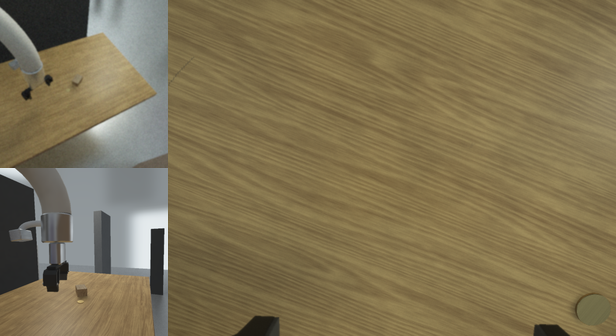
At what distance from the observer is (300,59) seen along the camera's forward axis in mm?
196

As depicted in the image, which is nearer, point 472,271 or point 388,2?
point 388,2

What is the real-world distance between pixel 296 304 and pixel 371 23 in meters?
0.18

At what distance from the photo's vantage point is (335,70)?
196 millimetres

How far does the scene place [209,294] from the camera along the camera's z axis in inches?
8.59

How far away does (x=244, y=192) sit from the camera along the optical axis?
208 mm

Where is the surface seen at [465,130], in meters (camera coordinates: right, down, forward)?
(0.044, -0.023, 0.200)

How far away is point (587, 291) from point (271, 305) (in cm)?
20.6

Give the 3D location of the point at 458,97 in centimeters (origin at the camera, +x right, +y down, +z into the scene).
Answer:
(4.0, -4.2, 19.8)

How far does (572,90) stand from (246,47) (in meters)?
0.19

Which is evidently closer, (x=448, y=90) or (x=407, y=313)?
(x=448, y=90)

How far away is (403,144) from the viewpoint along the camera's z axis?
202 millimetres

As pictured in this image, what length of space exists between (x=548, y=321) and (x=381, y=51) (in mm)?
201

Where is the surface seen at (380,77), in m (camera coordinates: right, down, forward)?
(-0.007, -0.054, 0.197)

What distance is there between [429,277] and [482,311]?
0.137 ft

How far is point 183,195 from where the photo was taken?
20.9 centimetres

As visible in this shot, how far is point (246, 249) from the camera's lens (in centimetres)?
21.3

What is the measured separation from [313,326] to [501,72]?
0.20 meters

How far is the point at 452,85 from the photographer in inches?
7.74

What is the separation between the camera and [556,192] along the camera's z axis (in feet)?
0.67

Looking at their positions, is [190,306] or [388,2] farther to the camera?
[190,306]
